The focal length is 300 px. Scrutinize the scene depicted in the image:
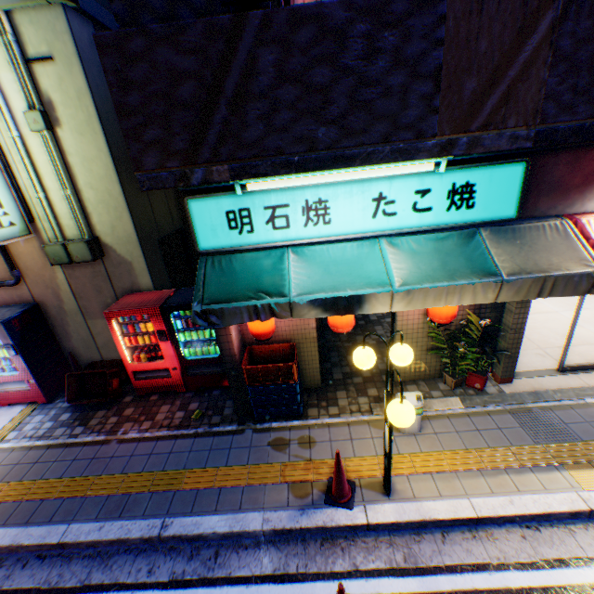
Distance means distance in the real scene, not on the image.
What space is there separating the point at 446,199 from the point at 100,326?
24.4 feet

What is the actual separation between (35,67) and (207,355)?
5.74 metres

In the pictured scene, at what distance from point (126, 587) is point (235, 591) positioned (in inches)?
54.1

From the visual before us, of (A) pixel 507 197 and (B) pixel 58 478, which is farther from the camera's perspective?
(B) pixel 58 478

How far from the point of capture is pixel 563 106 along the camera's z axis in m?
2.62

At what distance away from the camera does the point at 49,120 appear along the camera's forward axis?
5172 mm

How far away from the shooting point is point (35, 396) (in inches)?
258

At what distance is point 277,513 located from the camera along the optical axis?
4.03m

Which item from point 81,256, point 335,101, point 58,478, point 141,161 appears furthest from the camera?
point 81,256

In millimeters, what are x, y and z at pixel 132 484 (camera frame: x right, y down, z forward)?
(-2570, 2917, 4633)

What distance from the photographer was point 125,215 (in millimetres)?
5871

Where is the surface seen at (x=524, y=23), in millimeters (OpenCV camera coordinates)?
(1836, -2202, 2393)

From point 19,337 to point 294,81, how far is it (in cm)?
719

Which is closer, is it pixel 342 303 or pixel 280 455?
pixel 342 303

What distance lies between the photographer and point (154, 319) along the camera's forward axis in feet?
18.9

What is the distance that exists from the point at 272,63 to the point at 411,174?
84.0 inches

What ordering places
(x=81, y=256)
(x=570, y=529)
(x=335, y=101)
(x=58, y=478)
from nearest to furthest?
(x=335, y=101), (x=570, y=529), (x=58, y=478), (x=81, y=256)

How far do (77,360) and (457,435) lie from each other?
814 centimetres

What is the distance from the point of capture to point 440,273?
12.7ft

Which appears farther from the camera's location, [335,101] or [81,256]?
[81,256]

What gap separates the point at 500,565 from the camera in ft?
11.3

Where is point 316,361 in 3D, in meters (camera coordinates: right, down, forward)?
(0.40, 1.29, 5.92)

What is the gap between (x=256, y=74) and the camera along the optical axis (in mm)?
2533
